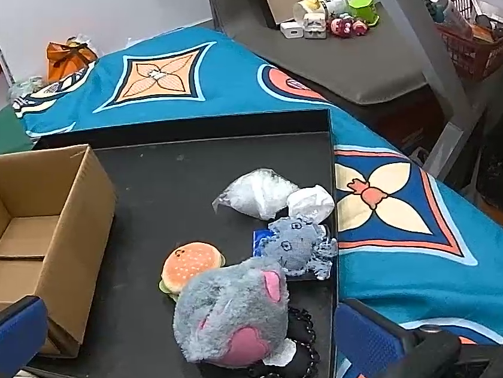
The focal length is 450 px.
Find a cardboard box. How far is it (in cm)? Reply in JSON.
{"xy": [25, 225], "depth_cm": 51.7}
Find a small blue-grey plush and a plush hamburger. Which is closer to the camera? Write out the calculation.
Small blue-grey plush: at (231, 320), depth ≈ 30.9 cm
Plush hamburger: at (194, 258), depth ≈ 40.6 cm
Compare the depths: 30.9 < 40.6
Answer: small blue-grey plush
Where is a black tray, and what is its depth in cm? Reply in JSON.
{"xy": [168, 171], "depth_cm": 55.1}
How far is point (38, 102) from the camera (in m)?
0.800
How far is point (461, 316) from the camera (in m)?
0.320
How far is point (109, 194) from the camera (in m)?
0.454
